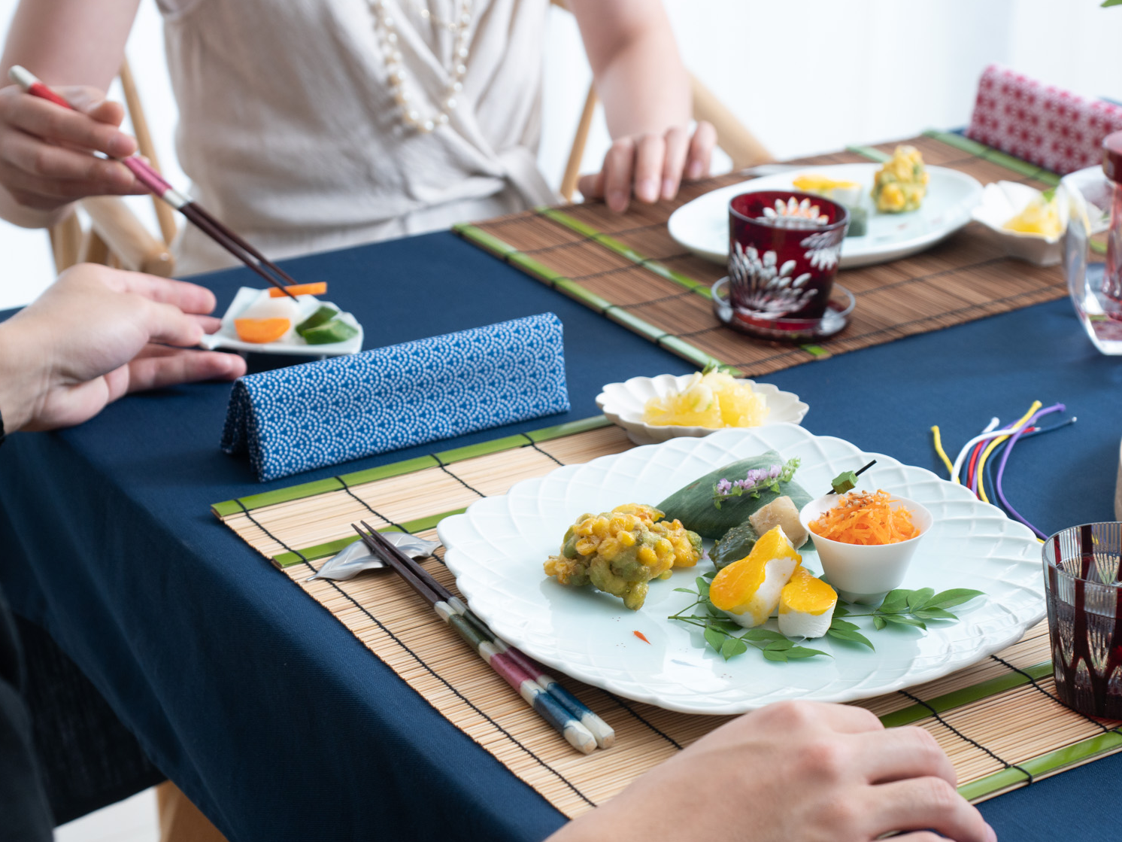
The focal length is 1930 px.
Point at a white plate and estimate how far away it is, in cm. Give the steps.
Pixel: (677, 646)
Edges: (447, 565), (1038, 588)
Apparent size = sqrt((1038 - 447)**2 + (588 - 565)**2) = 591 px
Real size ~ 26.0 cm
Distance from the camera = focal length * real size / apparent size = 1930 * 26.0 / 591 = 84.9 cm
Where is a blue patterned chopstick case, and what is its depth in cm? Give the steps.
Pixel: (398, 395)
Edges: (223, 437), (560, 359)
Apparent size = sqrt((560 - 223)**2 + (437 - 359)**2) = 346 px
Real size ~ 18.2 cm
Distance from the camera = focal length * real size / apparent size = 1930 * 18.2 / 346 = 101.5 cm
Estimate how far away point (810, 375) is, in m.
1.095
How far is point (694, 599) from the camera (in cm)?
85.2
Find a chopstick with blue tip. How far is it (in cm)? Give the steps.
Pixel: (486, 648)
Edges: (351, 524), (592, 750)
Apparent size = sqrt((592 - 351)**2 + (750 - 524)**2) = 330 px
Real size ~ 13.9 cm
Distance from the camera = focal length * real size / apparent size = 1930 * 13.9 / 330 = 81.3 cm
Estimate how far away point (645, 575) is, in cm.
84.3
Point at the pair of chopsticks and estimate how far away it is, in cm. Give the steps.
Pixel: (175, 198)
Edges: (10, 68), (298, 300)
Apparent size = sqrt((298 - 10)**2 + (300 - 68)**2) = 370 px
Real size ~ 22.6 cm
Distance from the camera = focal length * real size / apparent size = 1930 * 22.6 / 370 = 117.9 cm
